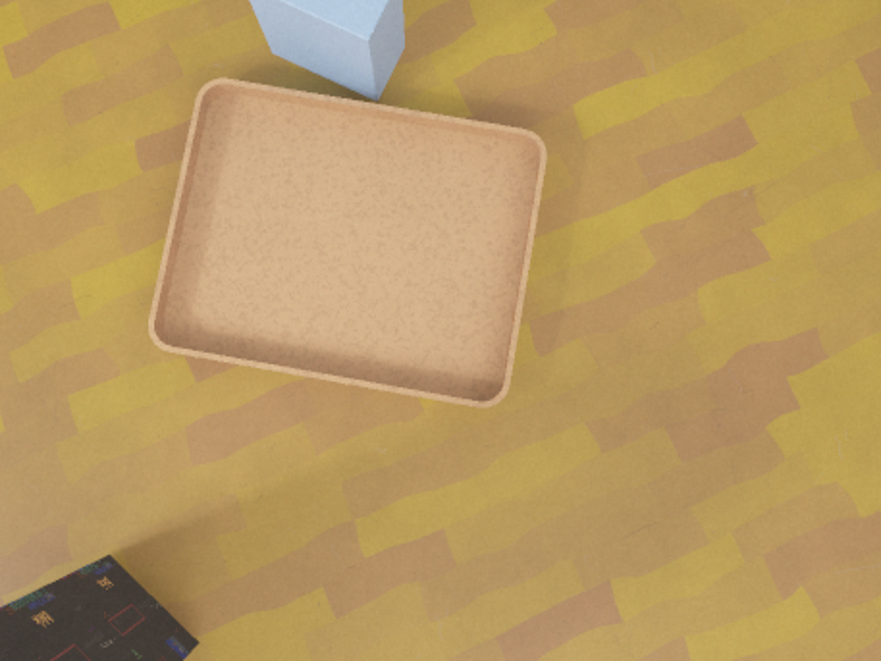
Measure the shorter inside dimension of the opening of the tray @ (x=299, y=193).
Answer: 14.5 cm
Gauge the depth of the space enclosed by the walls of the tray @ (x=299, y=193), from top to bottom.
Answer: 1.8 cm
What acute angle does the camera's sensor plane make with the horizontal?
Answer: 4°
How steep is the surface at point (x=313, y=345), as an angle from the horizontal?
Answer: 0°
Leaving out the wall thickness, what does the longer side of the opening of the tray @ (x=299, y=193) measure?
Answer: 18.7 cm
